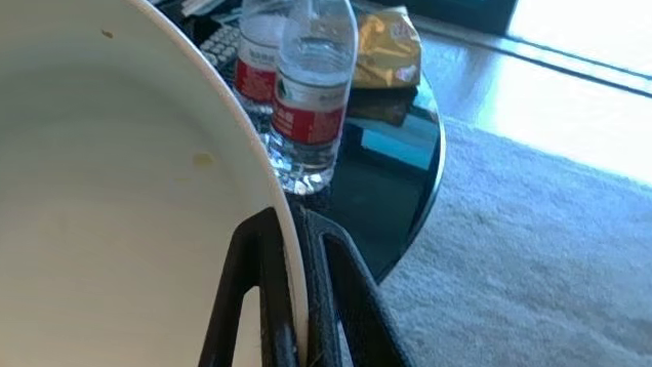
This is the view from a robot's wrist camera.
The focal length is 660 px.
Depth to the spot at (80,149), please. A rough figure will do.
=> About 0.16 metres from the camera.
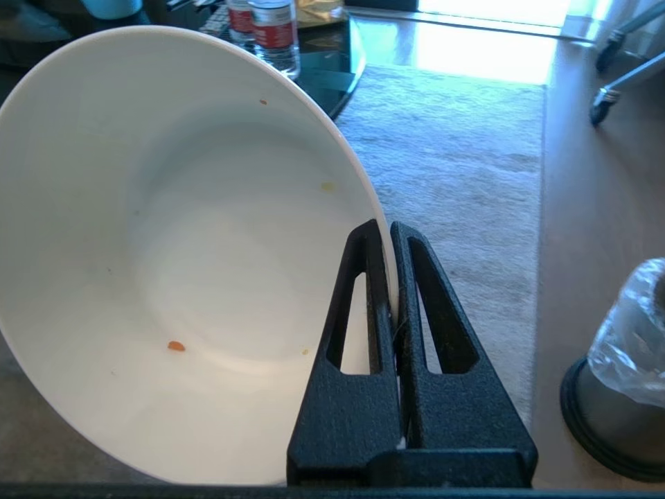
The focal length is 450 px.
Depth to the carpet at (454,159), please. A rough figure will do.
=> About 1.27 metres from the camera.
